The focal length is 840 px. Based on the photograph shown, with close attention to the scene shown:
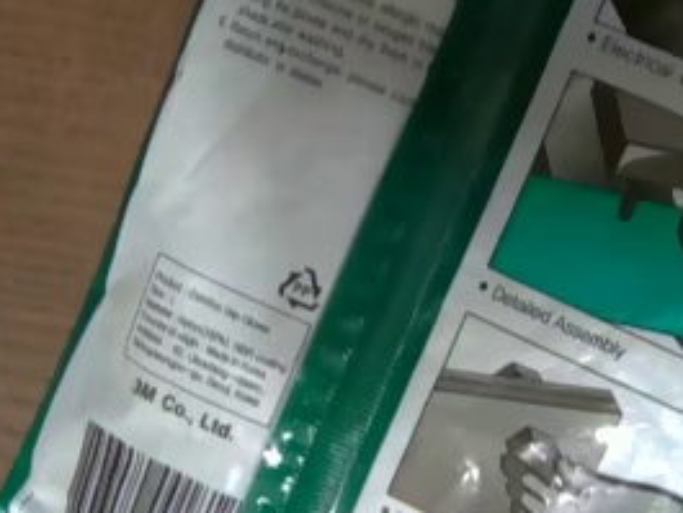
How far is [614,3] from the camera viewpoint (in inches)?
5.42

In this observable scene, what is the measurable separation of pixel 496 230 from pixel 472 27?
0.04 m

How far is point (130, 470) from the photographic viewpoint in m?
0.17

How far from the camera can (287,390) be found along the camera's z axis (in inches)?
6.24

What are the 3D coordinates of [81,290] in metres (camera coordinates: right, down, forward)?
(-0.054, 0.007, 0.193)

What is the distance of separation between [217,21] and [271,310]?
0.06 m

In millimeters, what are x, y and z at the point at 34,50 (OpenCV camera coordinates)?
(-61, -42, 189)

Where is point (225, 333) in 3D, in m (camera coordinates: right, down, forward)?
(-0.020, 0.014, 0.162)

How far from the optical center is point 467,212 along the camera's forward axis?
0.481 feet

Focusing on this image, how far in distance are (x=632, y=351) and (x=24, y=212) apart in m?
0.13

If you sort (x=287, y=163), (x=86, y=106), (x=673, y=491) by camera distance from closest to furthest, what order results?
(x=673, y=491) → (x=287, y=163) → (x=86, y=106)

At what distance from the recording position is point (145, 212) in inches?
6.99

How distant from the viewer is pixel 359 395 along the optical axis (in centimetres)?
15.4

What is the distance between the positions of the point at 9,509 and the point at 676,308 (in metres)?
0.14

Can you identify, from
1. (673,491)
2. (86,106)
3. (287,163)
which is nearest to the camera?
(673,491)

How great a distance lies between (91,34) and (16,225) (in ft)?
0.14

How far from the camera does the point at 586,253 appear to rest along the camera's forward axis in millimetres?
140

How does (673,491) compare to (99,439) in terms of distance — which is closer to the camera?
(673,491)

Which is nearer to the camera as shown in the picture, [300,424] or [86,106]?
[300,424]

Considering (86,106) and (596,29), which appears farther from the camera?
(86,106)

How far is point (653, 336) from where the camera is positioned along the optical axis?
0.14 m

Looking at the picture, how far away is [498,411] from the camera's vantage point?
14.5cm
